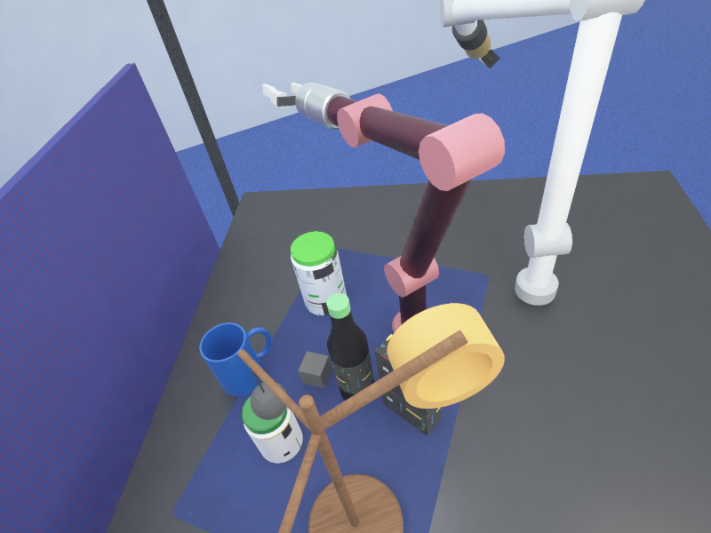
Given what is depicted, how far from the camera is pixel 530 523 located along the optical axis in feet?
2.002

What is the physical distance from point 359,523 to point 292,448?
14.2cm

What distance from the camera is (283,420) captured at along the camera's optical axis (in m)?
0.644

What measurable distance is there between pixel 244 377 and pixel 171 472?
0.177 m

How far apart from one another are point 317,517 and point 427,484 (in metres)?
0.160

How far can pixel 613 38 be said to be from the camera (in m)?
0.534

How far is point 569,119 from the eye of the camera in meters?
0.608

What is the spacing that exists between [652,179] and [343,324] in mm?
873

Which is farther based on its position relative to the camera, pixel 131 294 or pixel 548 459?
pixel 131 294

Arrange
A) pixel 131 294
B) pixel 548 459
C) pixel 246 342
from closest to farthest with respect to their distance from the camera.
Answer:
1. pixel 548 459
2. pixel 246 342
3. pixel 131 294

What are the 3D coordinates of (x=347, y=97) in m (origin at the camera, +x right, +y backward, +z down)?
(-0.013, -0.725, -0.267)

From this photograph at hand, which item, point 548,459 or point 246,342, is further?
point 246,342

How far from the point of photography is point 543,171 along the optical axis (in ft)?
8.411

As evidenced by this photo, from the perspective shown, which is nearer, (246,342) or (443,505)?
(443,505)

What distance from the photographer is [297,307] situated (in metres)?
0.920

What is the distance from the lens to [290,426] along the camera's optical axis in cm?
66.1

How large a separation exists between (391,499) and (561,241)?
0.479 metres

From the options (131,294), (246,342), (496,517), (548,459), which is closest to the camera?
(496,517)

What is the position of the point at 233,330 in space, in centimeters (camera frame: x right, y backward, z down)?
(-20.8, -78.1, 10.9)

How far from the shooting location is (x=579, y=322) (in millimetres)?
817

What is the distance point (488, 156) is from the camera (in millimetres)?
454

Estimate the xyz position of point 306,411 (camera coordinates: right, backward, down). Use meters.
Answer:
(-0.041, -0.382, 0.121)

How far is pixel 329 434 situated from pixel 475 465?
0.737ft
